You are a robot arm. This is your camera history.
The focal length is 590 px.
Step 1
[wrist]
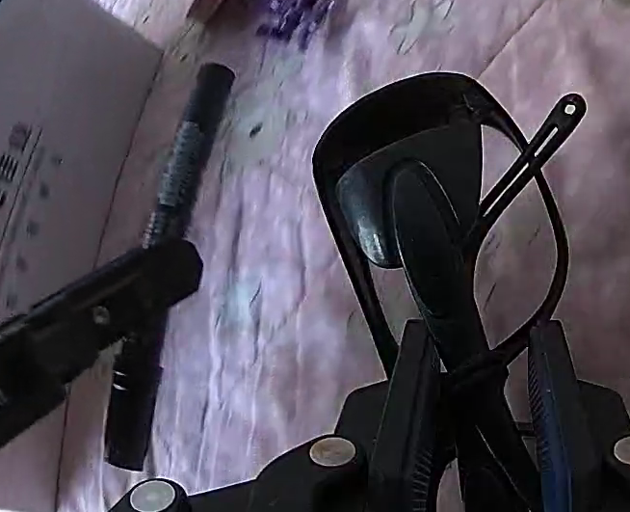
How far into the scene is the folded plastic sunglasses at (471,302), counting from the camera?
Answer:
Depth: 114 mm.
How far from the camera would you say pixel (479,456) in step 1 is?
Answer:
Close to 107 mm.
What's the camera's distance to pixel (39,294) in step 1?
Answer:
That's 305 mm.
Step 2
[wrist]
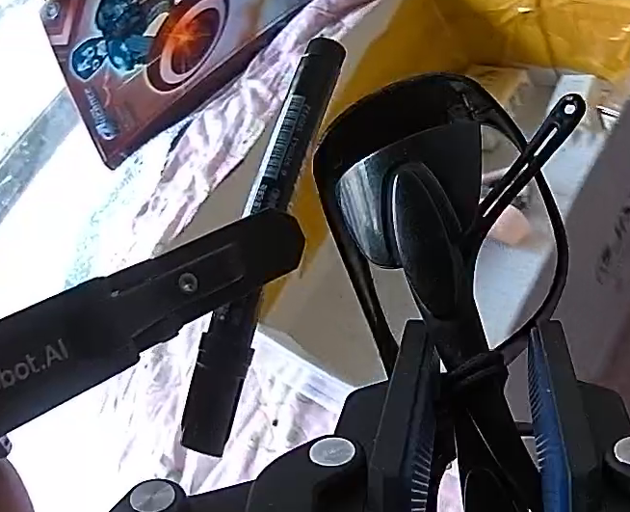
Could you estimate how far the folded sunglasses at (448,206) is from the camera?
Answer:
122 mm, roughly.
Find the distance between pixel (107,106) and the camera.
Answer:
Maybe 814 mm.
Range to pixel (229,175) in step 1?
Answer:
Around 258 mm.
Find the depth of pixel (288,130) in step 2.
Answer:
It's about 181 mm away.
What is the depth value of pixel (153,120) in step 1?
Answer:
345 mm, roughly.
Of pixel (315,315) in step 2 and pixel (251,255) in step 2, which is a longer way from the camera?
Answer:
Pixel (315,315) in step 2, it's more distant.
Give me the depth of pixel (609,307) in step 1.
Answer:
Looks like 125 mm.
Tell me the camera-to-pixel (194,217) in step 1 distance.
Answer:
I'd estimate 268 mm.
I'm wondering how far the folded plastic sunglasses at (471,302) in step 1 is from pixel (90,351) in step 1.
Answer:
About 99 mm, straight-line.
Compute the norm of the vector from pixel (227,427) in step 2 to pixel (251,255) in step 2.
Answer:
I'd say 49 mm.
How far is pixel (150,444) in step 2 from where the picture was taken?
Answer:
Around 454 mm.
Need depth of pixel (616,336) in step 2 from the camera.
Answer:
It's 281 mm away.
